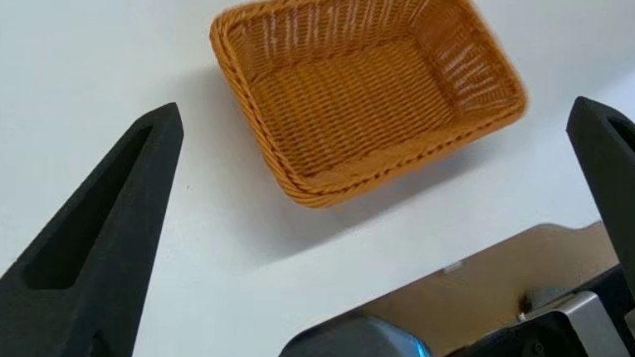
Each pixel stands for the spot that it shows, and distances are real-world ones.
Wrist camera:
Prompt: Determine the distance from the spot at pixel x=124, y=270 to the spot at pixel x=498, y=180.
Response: It comes to 574 millimeters.

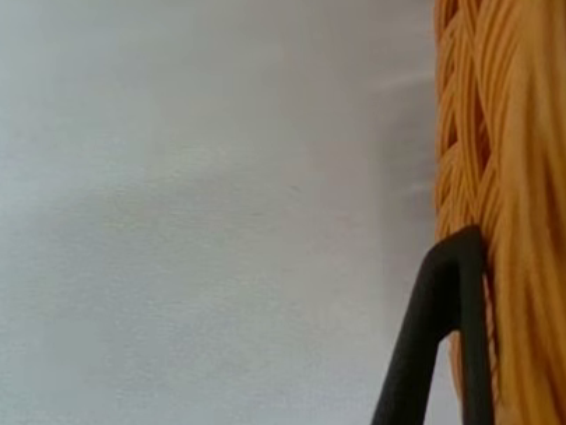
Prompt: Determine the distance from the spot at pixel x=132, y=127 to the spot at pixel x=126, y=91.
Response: It comes to 6 millimeters.

